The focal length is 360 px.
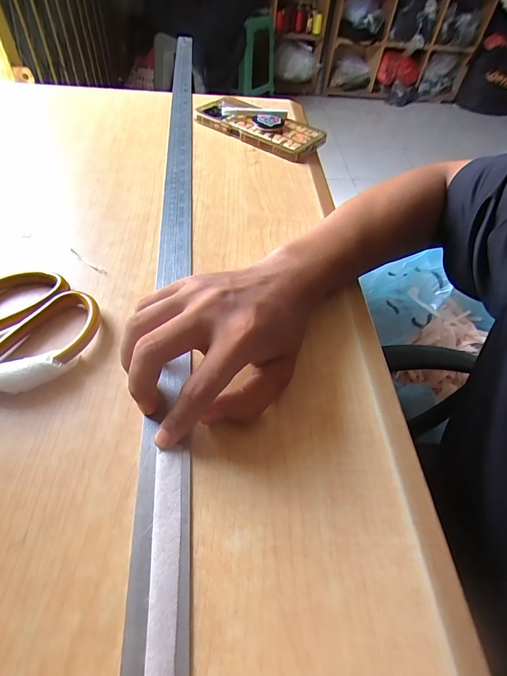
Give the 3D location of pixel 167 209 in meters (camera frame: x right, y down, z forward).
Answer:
(-0.087, -0.131, 0.363)

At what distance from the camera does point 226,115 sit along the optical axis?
47.7 cm

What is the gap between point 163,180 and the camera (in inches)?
15.53

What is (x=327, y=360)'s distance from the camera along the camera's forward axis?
0.878 feet

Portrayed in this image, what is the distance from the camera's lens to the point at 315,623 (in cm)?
17.1

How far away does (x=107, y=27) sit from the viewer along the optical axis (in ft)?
7.05

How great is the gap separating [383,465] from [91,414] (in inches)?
7.30

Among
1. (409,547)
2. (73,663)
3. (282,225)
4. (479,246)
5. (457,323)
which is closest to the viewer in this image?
(73,663)

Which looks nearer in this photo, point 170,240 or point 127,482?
point 127,482

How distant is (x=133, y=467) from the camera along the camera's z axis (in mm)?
208

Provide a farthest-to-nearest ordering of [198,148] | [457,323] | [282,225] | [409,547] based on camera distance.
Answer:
1. [457,323]
2. [198,148]
3. [282,225]
4. [409,547]

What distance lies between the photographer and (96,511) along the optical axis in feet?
0.63

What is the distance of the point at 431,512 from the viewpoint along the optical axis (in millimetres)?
209

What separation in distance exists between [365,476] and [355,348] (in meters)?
0.10

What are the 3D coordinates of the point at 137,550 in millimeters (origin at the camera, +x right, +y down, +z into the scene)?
(-60, 109, 183)

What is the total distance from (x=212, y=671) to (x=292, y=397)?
0.476 ft

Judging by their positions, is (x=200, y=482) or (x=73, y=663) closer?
(x=73, y=663)

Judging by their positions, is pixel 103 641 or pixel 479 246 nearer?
pixel 103 641

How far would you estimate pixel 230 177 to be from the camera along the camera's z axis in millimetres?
407

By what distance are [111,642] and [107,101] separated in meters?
0.59

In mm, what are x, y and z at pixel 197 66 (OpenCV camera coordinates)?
(-219, -1061, 1396)

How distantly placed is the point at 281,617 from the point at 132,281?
25.2cm

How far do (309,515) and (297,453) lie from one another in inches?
1.38
